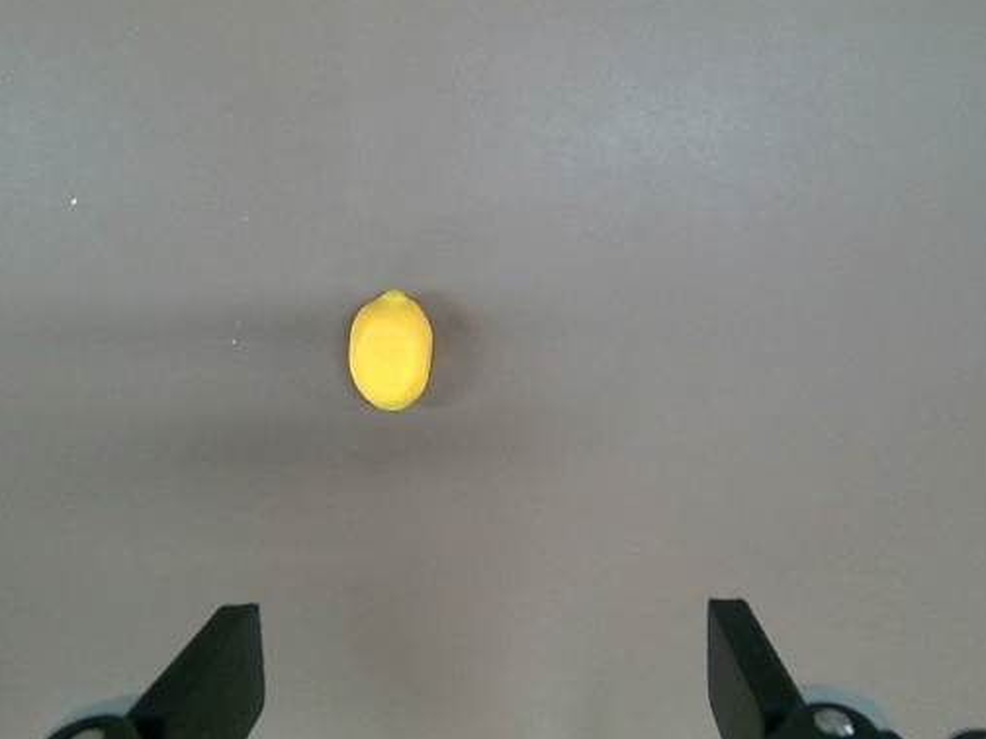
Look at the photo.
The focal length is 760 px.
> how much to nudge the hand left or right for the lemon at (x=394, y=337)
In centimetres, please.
8.9 centimetres left
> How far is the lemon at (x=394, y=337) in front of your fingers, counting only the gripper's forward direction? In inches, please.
about 15.6 inches
